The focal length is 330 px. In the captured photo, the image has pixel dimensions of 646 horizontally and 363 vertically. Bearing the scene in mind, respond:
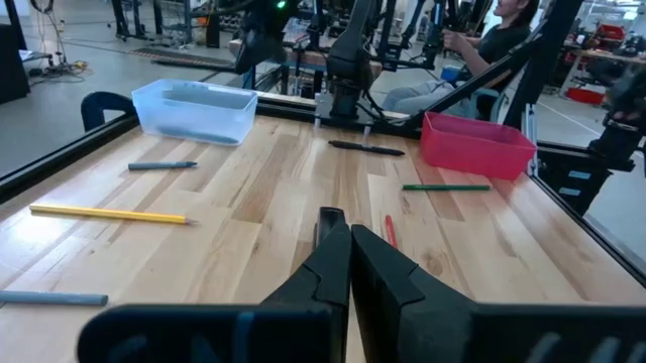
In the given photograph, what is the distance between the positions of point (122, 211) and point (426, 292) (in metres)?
0.391

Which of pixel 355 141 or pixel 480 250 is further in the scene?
pixel 355 141

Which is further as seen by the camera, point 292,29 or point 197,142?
point 292,29

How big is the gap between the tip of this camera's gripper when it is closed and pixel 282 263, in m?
0.239

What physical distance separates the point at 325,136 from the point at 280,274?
15.38 inches

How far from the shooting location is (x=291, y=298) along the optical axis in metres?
0.060

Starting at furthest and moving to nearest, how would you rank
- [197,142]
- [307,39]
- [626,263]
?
[307,39]
[197,142]
[626,263]

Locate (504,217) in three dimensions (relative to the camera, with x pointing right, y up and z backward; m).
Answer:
(0.263, -0.049, -0.477)

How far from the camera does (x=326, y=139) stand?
25.42 inches

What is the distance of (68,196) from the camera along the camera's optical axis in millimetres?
379

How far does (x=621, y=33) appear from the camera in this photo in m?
3.950

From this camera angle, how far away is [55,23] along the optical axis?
3.363 m

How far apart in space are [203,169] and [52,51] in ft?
13.750

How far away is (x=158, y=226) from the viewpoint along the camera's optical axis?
14.02 inches

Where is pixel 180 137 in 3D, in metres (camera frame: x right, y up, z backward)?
(-0.249, 0.080, -0.559)

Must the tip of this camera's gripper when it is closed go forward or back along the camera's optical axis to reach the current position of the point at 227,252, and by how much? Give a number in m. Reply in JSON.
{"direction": "forward", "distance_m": 0.227}

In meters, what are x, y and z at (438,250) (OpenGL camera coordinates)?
(0.135, -0.079, -0.389)

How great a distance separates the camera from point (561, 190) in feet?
2.434

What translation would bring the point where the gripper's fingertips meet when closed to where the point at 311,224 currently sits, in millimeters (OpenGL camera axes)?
(-27, -30, -290)

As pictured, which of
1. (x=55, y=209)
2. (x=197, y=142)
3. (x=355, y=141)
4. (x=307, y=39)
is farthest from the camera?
(x=307, y=39)

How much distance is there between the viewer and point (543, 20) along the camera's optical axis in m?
0.601

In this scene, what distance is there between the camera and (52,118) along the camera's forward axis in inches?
98.40

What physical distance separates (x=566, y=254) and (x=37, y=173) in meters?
0.671

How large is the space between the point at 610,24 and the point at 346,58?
16.706ft

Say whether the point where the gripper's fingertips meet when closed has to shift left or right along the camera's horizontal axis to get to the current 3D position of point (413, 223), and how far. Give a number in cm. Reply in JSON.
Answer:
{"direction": "right", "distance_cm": 10.6}

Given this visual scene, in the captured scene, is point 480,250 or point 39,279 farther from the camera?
point 480,250

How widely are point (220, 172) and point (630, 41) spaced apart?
5.390 meters
